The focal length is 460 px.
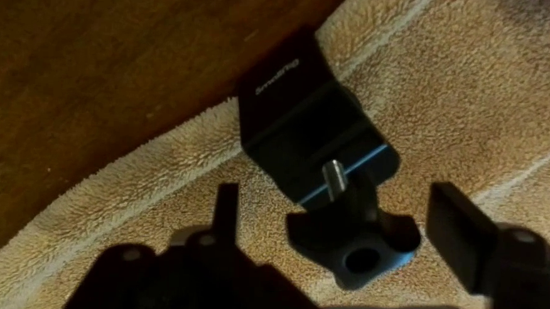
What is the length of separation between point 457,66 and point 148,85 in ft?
0.519

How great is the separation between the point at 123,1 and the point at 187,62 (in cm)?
4.1

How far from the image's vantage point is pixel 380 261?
0.145m

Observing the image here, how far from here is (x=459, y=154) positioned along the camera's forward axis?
27.0cm

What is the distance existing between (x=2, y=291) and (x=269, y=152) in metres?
0.231

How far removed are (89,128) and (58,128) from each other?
16 millimetres

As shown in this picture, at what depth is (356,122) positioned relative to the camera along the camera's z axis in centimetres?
17.6

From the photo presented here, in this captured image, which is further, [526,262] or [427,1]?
[427,1]

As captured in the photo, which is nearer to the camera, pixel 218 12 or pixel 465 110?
pixel 218 12

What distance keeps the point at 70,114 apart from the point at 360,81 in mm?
153

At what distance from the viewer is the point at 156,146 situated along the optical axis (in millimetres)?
252

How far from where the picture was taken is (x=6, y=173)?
255 mm

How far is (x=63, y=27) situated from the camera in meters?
0.212

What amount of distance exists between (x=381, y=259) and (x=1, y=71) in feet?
0.654

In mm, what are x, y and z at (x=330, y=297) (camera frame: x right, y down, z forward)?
(39, 102, 333)

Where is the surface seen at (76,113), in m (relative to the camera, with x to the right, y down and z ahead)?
(-0.105, -0.022, 0.238)

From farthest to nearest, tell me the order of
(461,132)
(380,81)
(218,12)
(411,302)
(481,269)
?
(411,302) > (461,132) > (380,81) > (218,12) > (481,269)

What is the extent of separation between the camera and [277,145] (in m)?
0.182

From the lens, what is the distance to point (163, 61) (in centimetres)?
22.7

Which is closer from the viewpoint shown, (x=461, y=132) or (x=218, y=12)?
(x=218, y=12)

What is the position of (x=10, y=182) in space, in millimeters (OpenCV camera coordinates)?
(-152, 16, 258)

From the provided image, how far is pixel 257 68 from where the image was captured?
0.228 m

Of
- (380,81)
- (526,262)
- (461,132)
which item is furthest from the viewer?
(461,132)
